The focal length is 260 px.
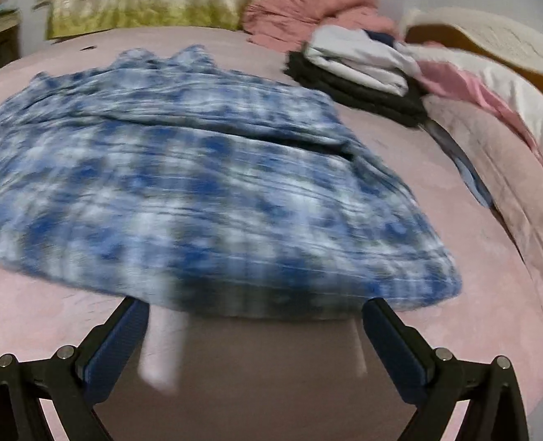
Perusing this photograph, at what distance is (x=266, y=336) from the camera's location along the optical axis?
4.27 inches

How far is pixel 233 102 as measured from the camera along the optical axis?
25.6cm

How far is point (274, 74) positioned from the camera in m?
0.49

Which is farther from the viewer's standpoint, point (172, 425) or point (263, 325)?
point (263, 325)

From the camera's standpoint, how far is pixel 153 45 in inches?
23.07

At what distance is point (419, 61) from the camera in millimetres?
420

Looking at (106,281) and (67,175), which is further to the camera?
(67,175)

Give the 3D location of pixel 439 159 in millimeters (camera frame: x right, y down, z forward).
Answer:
(296, -107, 367)

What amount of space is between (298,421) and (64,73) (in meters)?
0.71

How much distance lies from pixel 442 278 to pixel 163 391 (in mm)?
163

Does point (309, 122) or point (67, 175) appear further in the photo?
point (309, 122)

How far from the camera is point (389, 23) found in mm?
627

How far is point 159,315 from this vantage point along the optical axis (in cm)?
10.2

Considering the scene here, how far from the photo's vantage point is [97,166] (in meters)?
0.14

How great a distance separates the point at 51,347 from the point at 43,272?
40mm

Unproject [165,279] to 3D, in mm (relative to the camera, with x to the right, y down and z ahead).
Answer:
(-44, 25, 99)

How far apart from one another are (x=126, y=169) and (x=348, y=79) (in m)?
0.43
